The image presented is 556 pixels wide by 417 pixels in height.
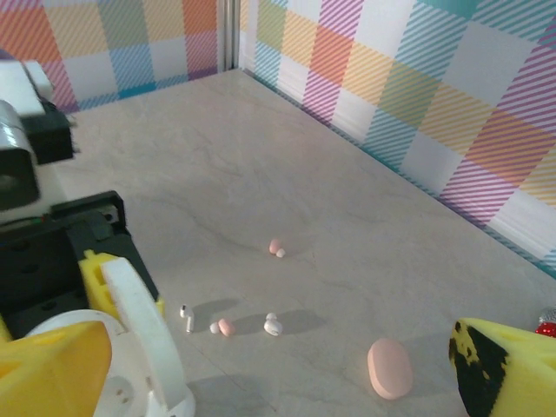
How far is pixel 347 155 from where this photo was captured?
645 mm

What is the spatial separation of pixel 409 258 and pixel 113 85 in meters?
0.679

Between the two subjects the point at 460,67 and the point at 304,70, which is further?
the point at 304,70

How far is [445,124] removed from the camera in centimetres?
54.3

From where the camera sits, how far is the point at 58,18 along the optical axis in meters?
0.595

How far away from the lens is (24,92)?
13.5cm

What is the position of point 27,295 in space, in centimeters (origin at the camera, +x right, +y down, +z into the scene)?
(-12.6, 4.4, 17.3)

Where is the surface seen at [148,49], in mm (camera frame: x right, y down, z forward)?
(-271, -346, 734)

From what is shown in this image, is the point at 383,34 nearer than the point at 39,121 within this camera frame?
No

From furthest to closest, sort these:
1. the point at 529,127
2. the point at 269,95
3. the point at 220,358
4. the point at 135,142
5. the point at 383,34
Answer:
the point at 269,95, the point at 135,142, the point at 383,34, the point at 529,127, the point at 220,358

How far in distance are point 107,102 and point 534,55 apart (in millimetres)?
761

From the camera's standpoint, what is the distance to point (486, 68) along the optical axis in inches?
18.43

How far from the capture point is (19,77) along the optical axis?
0.137 metres

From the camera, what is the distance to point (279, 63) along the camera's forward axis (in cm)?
76.4

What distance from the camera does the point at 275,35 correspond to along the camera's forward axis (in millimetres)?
739

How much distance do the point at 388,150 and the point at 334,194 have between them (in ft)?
0.528

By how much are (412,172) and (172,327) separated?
1.583 feet

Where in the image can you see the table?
(261, 156)
